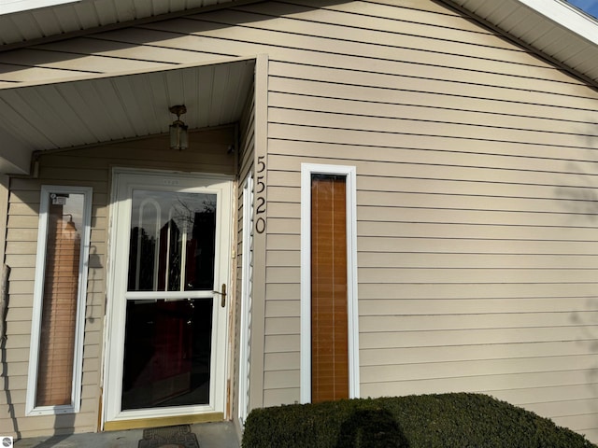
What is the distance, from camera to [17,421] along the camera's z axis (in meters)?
2.95

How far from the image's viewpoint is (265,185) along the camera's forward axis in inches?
98.8

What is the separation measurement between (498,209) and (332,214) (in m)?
1.28

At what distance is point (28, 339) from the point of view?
3.01m

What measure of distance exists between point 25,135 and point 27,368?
5.63ft

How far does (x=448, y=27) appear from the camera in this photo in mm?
2969

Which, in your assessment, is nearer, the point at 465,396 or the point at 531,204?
the point at 465,396

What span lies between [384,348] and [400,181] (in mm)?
1136

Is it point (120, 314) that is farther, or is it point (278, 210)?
point (120, 314)

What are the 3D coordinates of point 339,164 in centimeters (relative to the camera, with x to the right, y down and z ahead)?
(27, -40, 267)

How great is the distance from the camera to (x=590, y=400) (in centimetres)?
299

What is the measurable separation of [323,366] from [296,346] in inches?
9.0

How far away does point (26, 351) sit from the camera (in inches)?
118

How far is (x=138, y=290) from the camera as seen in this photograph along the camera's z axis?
3238mm

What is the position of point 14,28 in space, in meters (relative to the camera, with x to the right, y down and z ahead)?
(-1.46, -1.00, 2.04)

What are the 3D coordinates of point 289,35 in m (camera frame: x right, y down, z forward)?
(-0.06, -1.25, 2.63)

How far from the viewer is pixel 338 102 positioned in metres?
2.71

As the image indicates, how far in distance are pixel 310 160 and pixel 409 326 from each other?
130 centimetres

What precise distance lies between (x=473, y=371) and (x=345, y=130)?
6.20 ft

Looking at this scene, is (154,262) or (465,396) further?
(154,262)

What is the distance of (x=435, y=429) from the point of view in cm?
202
